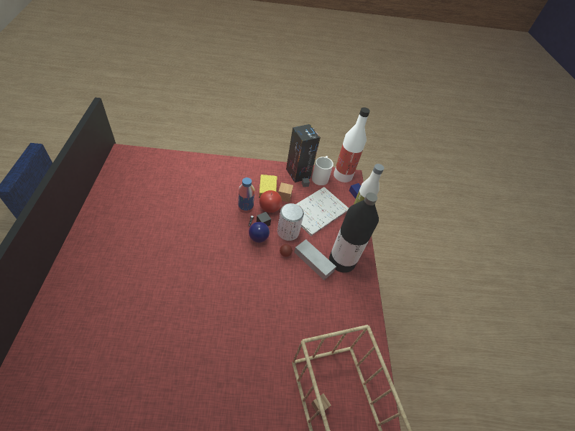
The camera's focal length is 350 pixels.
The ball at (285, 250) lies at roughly 1.10 m from the camera.
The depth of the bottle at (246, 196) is 1.15 m.
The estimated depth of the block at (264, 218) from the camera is 1.17 m.
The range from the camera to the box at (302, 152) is 1.22 m.
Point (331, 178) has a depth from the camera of 1.37 m.
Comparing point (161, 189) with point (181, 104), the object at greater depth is point (181, 104).
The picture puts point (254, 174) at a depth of 1.34 m.
